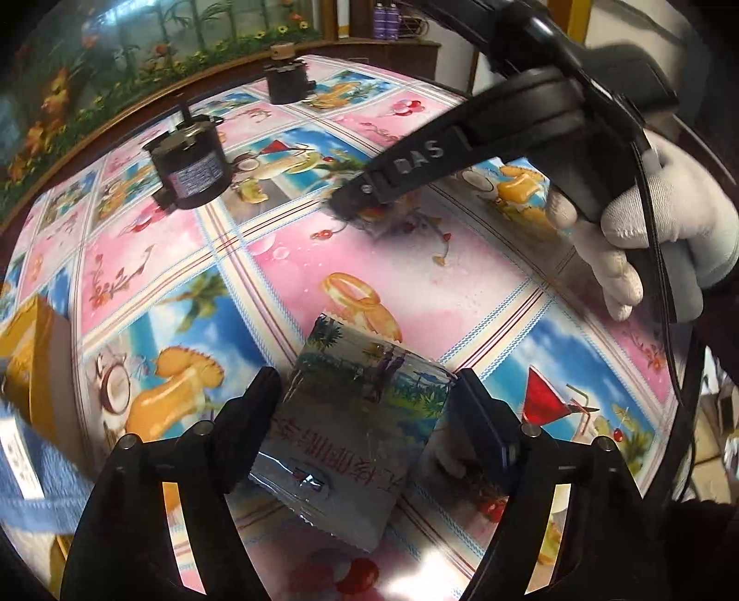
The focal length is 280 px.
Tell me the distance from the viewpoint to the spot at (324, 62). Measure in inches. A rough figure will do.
16 inches.
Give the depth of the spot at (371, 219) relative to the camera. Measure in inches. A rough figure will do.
7 inches.
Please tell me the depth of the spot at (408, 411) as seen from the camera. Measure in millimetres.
106 millimetres.
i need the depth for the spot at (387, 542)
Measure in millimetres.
87 millimetres.
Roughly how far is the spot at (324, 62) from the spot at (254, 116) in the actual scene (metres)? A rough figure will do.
0.24 metres.
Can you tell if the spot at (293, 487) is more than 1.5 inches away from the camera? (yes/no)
Yes.
